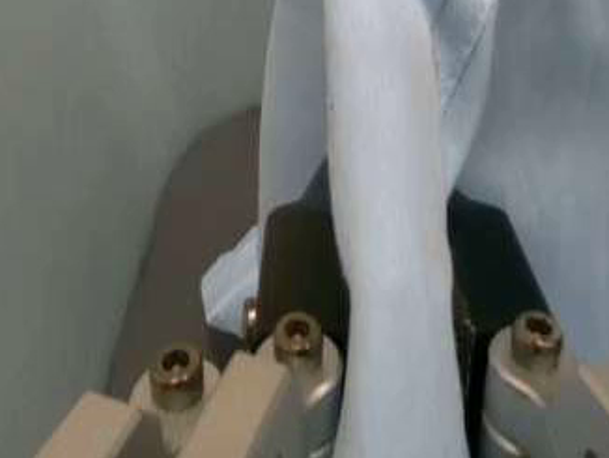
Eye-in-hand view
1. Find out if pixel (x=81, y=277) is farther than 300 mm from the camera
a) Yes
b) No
a) Yes
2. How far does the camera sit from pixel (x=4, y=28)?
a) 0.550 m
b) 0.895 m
a) 0.550 m
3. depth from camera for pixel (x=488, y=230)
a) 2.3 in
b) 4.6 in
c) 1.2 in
b) 4.6 in
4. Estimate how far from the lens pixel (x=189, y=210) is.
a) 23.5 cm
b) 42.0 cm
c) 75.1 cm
c) 75.1 cm
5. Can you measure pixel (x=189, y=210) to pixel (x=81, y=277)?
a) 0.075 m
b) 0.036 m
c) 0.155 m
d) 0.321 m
c) 0.155 m
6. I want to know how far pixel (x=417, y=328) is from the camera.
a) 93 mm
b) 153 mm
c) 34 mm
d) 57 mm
a) 93 mm
